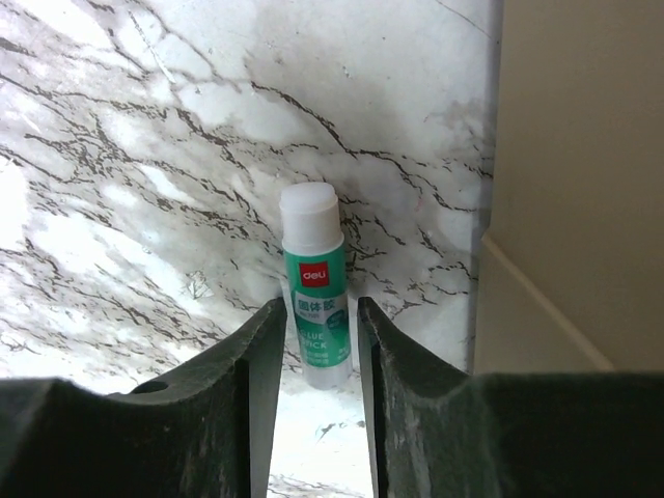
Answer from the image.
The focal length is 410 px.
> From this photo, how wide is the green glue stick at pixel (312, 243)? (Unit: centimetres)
Best guess: 1.9 cm.
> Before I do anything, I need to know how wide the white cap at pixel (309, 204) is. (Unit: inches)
About 0.7 in across.
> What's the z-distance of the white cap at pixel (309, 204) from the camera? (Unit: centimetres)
The white cap at pixel (309, 204) sits about 11.8 cm away.
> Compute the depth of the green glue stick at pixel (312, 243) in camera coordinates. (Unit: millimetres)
122 mm.
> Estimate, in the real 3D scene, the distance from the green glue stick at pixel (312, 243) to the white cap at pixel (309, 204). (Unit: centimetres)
roughly 1.2 cm
